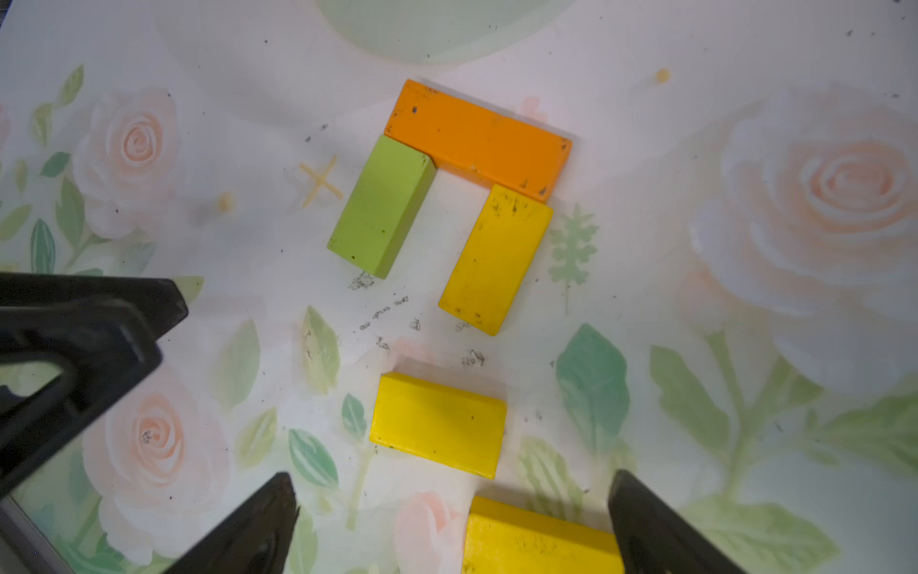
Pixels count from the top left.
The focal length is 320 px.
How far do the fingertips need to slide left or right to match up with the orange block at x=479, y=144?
0.5in to the right
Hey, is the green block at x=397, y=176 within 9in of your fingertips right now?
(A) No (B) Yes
(B) Yes
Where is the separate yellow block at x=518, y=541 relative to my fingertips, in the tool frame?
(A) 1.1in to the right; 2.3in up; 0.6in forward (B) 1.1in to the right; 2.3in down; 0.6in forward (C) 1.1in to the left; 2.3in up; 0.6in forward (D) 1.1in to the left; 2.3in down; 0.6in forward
(B) 1.1in to the right; 2.3in down; 0.6in forward
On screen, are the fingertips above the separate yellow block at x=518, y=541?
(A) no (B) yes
(B) yes
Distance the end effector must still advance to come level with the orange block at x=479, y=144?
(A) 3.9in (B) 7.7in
(A) 3.9in
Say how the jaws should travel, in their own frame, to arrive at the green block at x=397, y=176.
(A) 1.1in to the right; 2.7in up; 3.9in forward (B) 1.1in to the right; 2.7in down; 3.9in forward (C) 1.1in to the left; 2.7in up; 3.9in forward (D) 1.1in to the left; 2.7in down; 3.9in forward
(C) 1.1in to the left; 2.7in up; 3.9in forward
